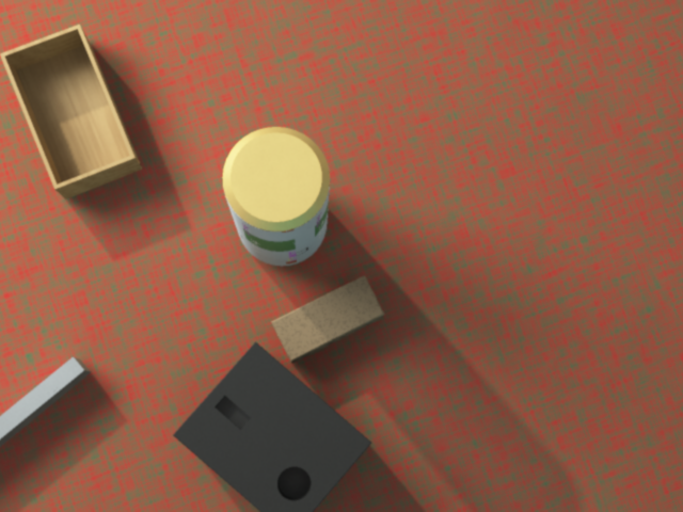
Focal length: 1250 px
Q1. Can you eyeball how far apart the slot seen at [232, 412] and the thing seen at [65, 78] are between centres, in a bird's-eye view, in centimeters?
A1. 20.1 centimetres

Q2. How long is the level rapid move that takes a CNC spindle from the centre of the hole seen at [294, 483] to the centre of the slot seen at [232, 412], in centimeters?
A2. 5.1 centimetres

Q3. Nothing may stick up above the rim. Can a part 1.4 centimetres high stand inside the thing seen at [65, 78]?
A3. yes

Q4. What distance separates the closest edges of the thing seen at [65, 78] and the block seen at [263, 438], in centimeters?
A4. 12.9 centimetres

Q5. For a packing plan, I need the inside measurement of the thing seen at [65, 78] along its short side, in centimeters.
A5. 4.4 centimetres

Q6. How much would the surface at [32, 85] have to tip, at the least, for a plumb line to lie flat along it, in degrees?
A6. 90 deg

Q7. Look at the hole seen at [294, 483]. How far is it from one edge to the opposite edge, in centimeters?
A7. 1.8 centimetres

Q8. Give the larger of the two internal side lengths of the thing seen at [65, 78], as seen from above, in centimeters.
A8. 8.1 centimetres

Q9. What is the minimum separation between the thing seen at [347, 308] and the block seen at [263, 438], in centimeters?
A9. 0.6 centimetres

